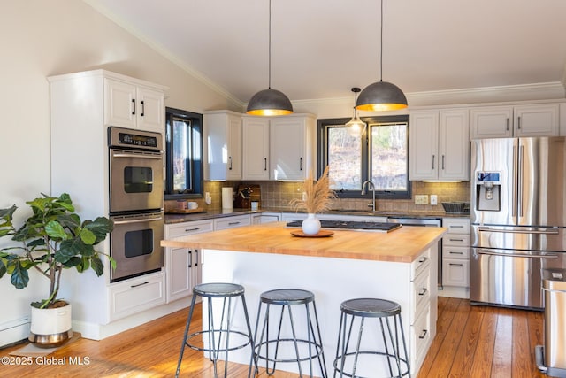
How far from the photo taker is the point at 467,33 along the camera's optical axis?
4.41m

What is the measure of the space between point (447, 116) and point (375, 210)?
4.70 ft

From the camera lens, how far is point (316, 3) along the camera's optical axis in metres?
4.16

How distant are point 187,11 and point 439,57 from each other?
2505 mm

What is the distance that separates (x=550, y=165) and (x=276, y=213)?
9.84 ft

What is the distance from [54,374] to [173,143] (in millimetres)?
2959

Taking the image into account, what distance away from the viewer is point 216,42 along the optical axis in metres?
5.02

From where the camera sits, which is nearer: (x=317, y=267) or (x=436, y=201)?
(x=317, y=267)

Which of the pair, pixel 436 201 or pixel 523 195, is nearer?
pixel 523 195

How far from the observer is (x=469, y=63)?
16.4 ft

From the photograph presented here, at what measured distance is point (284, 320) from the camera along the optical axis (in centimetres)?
322

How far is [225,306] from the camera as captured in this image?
3.37 metres

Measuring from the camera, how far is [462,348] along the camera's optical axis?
3689mm

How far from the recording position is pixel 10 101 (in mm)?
3736

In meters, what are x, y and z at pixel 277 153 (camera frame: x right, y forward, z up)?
(-0.07, 6.30, 0.45)

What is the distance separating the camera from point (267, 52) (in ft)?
17.0

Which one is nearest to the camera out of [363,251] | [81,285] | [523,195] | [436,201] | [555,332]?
[363,251]

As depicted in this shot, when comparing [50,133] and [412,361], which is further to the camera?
[50,133]

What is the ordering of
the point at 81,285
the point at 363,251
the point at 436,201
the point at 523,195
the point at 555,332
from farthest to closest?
1. the point at 436,201
2. the point at 523,195
3. the point at 81,285
4. the point at 555,332
5. the point at 363,251

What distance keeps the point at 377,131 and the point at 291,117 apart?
110 cm

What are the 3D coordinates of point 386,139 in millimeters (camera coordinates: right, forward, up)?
(1301, 6141, 620)

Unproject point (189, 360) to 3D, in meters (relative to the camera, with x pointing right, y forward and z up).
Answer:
(-0.65, 3.42, -1.19)

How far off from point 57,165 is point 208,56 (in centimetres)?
208
